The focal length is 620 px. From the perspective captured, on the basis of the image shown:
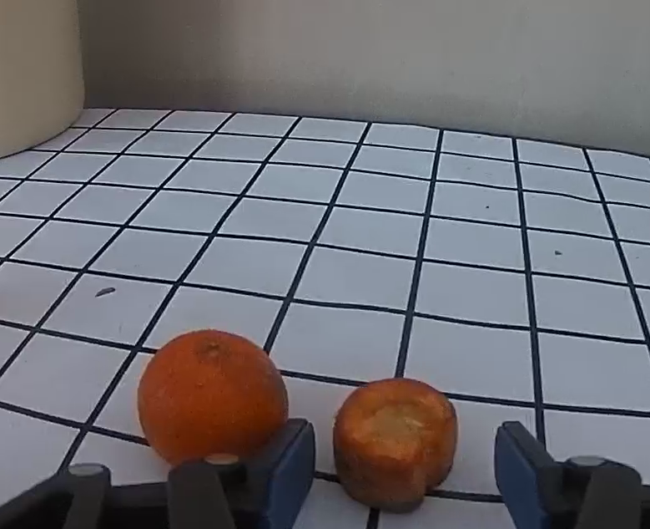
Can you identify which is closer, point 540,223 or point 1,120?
point 540,223

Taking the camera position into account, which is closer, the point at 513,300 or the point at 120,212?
the point at 513,300

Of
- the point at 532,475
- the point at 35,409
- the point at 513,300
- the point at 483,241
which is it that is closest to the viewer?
the point at 532,475

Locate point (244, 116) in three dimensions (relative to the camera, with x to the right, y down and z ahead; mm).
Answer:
(-58, -103, 428)

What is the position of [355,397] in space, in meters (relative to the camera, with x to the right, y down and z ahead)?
(0.008, 0.037, 0.171)

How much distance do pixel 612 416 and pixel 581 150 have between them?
0.246 metres

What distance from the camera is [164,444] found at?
6.50 inches

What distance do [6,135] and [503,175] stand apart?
32.0 cm

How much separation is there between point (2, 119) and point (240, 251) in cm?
21.7

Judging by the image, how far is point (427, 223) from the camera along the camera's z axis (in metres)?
0.300

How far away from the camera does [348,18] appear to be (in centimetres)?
41.6

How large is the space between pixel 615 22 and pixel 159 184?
313mm

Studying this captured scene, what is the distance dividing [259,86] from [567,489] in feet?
1.350

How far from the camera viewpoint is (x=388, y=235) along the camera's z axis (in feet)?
0.956

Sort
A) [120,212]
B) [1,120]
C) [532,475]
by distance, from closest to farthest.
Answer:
[532,475]
[120,212]
[1,120]

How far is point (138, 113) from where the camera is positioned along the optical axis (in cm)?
43.9

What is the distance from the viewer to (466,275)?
26.3 centimetres

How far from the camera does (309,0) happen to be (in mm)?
414

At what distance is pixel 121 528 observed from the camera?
0.084 m

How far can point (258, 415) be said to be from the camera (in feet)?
0.534

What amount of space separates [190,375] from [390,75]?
322 mm

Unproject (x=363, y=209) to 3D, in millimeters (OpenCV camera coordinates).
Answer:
(19, -28, 313)

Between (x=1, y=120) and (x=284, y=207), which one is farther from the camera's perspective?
(x=1, y=120)
